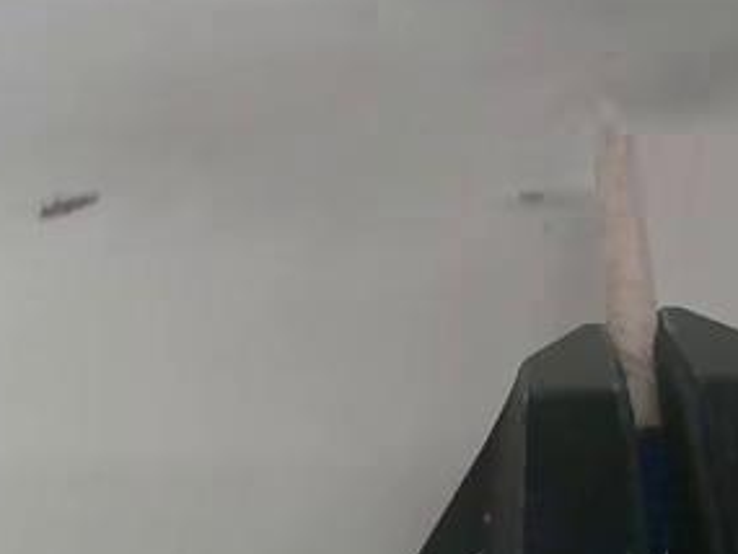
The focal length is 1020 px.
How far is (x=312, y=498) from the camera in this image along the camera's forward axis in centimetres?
11.0

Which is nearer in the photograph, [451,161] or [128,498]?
[128,498]

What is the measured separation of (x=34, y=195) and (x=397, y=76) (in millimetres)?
51

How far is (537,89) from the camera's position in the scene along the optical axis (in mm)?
144

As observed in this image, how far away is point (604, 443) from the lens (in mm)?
71

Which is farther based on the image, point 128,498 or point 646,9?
point 646,9

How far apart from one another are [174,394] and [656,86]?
0.078m

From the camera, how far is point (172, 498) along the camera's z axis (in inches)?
4.42

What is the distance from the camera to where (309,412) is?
0.380 feet

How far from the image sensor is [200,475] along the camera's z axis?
11.3 cm

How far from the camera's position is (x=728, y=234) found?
0.125 m

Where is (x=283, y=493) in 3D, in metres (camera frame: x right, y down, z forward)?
(-0.009, 0.023, 0.111)

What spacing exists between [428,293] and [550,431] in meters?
0.052

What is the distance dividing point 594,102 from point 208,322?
0.201 feet

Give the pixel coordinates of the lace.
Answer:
[622,260]

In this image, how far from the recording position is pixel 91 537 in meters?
0.111

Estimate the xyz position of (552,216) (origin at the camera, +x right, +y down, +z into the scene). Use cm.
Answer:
(2.4, -0.8, 13.0)
